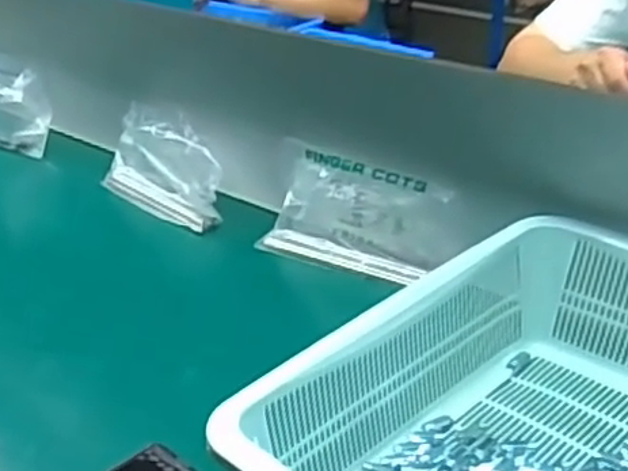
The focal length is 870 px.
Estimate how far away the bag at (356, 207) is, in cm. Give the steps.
Endpoints: (283, 197), (453, 242)
True span ≈ 19.4 cm
Apparent span = √((453 − 283)² + (242 − 197)²) = 176 px
Depth = focal length × true span / apparent span = 870 × 19.4 / 176 = 95.9 cm
